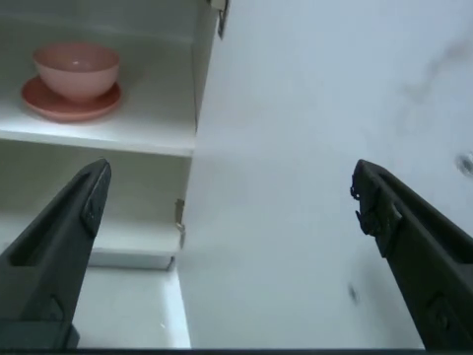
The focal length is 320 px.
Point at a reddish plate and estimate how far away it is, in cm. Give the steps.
Position in the image: (52, 106)
Edge pixels: (22, 96), (116, 105)
Size in the image = sqrt((116 - 22)^2 + (105 - 96)^2) = 94 px
Real size ≈ 15.8 cm
Distance from the camera = focal length * real size / size in the image = 320 * 15.8 / 94 = 53.8 cm
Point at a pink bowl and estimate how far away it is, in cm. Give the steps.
Position in the image: (74, 82)
Edge pixels: (38, 72), (117, 72)
Size in the image = 117 - 38 = 79 px
Real size ≈ 12.5 cm
Distance from the camera = focal length * real size / size in the image = 320 * 12.5 / 79 = 50.6 cm
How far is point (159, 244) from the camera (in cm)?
73.1
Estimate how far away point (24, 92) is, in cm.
55.4
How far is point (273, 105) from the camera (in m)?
0.279
